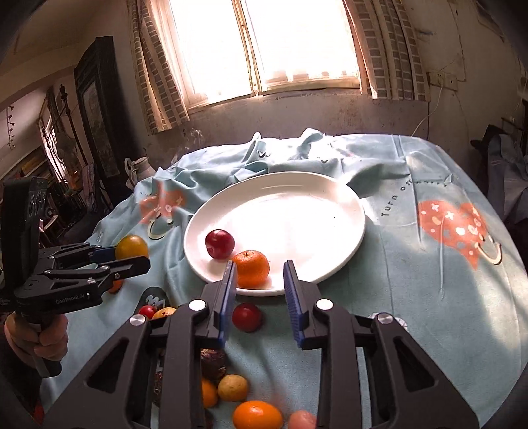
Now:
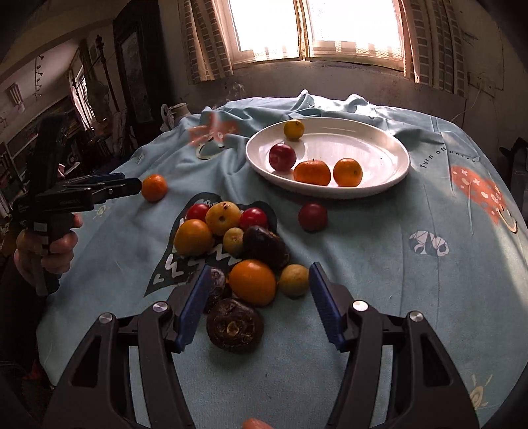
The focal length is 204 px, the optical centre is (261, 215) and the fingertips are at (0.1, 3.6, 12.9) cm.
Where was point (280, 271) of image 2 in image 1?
[218, 381]
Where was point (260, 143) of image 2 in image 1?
[199, 227]
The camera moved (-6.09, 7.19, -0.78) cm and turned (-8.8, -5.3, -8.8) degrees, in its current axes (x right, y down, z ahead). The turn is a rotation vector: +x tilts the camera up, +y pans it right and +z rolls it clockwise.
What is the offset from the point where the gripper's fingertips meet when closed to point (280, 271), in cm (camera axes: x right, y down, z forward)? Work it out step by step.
In image 1: (218, 381)
Lens distortion: too large to triangulate
Estimated depth ≈ 16.8 cm
Right of the camera ≈ 1.6 cm
Down from the camera ≈ 4.8 cm
Offset = (right, down, depth) - fingertips = (1.6, 4.8, 16.8) - (0.1, 3.6, 12.9) = (1.5, 1.2, 3.9) cm
If I closed now, would that point be between the fingertips? no
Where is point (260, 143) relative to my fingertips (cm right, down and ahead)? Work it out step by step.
In image 1: (199, 227)
Lens distortion: too large to triangulate
Estimated depth ≈ 33.3 cm
Right of the camera ≈ -0.2 cm
Down from the camera ≈ -12.3 cm
Offset = (right, down, depth) - fingertips = (-0.2, -12.3, 33.3) - (0.1, 3.6, 12.9) = (-0.3, -15.9, 20.4) cm
If I closed now, would that point be between the fingertips? no
